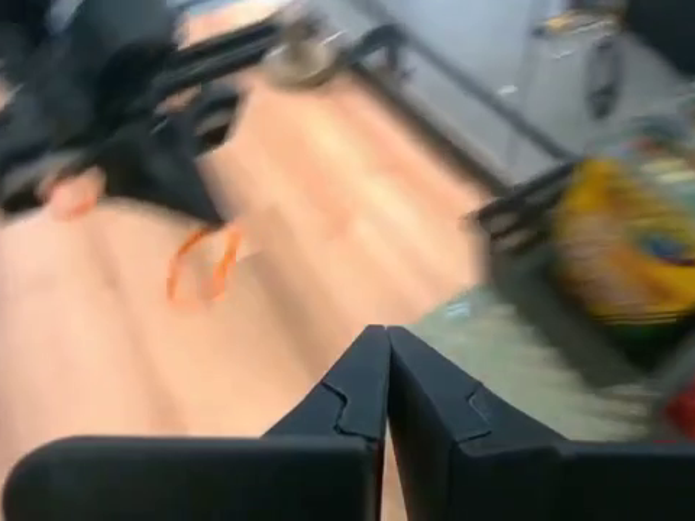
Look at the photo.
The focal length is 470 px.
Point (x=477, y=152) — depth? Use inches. Approximately 21.5in.
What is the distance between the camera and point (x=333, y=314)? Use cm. It's about 44.7cm away.
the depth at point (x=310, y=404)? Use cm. Estimated at 6.7cm.
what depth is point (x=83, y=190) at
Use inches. 21.6in or so.
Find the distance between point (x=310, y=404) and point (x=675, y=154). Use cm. Just about 21.0cm.
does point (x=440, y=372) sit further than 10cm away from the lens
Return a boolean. False
